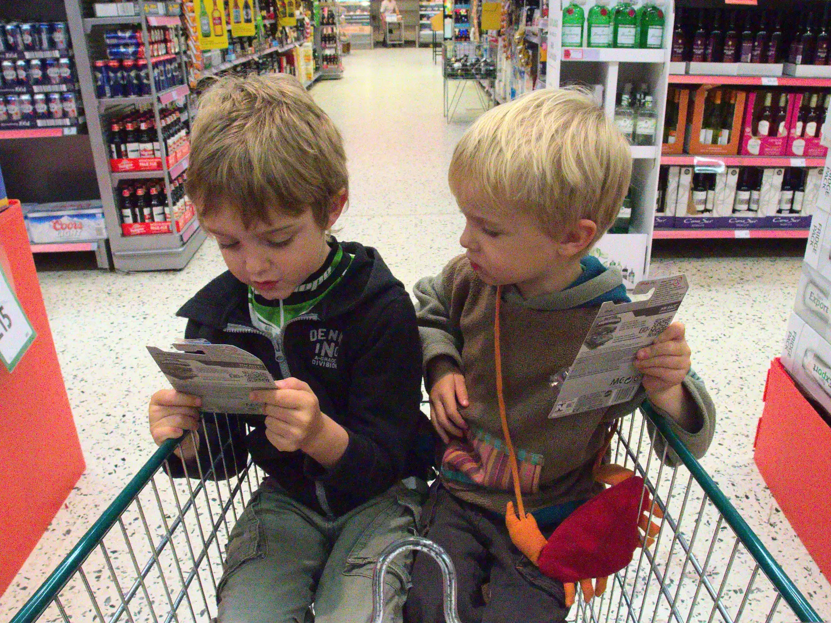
> Please report the distance between the lens and the wine bottle at (678, 38). No need to be exact.
4.7 metres.
